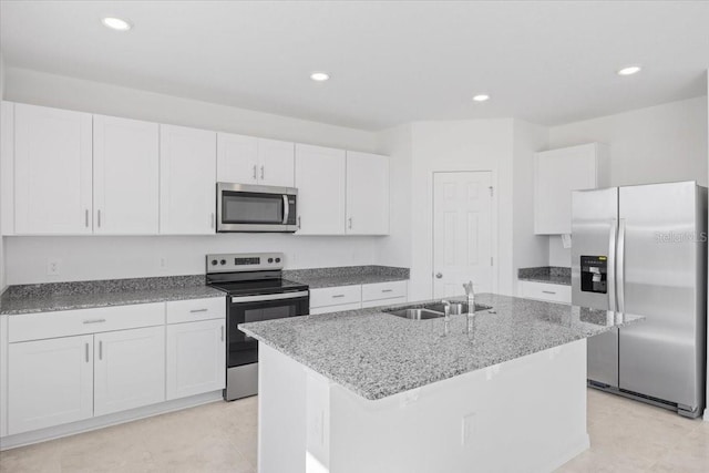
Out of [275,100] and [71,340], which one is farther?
[275,100]

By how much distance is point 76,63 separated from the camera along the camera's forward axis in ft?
9.92

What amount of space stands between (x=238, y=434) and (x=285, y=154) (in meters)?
2.39

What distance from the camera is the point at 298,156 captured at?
13.5ft

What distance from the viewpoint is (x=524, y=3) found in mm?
2213

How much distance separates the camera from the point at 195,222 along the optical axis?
356 centimetres

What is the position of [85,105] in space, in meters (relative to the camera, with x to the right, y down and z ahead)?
(-2.10, -1.02, 3.38)

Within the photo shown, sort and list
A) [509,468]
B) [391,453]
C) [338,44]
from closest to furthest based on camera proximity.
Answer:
[391,453]
[509,468]
[338,44]

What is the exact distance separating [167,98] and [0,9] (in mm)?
1450

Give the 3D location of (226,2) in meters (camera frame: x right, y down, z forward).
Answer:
(-0.66, -1.20, 2.22)

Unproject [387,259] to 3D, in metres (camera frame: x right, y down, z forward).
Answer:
(0.37, 0.26, 4.89)

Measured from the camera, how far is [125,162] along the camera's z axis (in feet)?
10.6

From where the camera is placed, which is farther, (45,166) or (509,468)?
(45,166)

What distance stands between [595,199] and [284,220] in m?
2.71

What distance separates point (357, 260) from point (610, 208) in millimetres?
2546

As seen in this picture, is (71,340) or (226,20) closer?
(226,20)

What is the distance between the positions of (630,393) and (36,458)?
167 inches

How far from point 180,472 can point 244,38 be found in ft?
8.36

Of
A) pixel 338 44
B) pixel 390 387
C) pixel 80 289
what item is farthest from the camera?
pixel 80 289

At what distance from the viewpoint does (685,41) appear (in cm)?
261

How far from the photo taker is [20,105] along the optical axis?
113 inches

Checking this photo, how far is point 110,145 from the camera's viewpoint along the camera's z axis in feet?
10.5

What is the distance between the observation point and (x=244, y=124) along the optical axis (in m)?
4.13
